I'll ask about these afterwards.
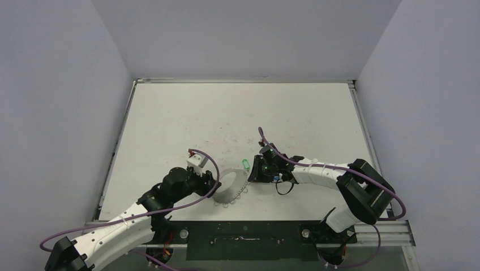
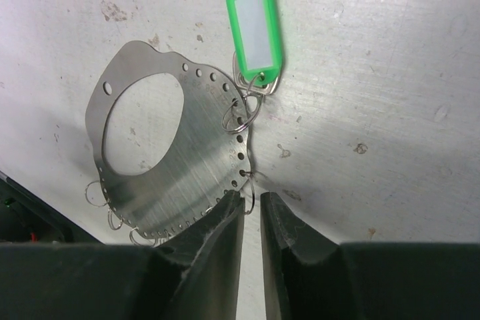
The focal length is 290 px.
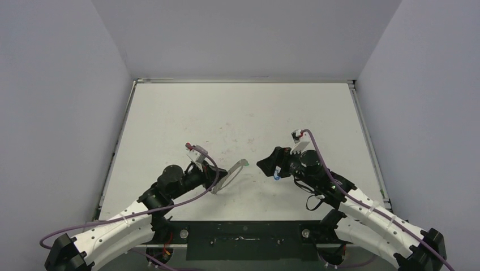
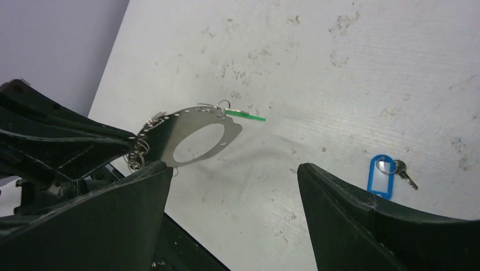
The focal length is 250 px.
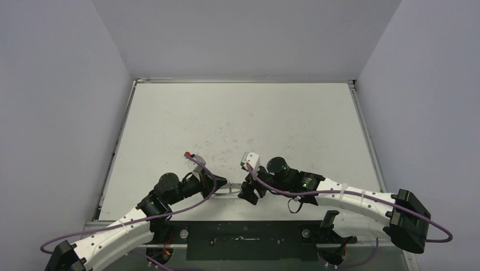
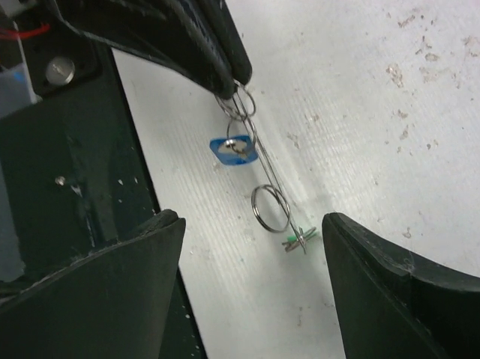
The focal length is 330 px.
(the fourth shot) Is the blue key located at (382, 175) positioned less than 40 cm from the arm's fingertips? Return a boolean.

True

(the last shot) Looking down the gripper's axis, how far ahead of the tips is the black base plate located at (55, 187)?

Around 10.3 cm forward.

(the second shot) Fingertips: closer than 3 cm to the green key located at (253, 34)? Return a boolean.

False

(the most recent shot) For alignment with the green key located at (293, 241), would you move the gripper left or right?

Hmm, right.

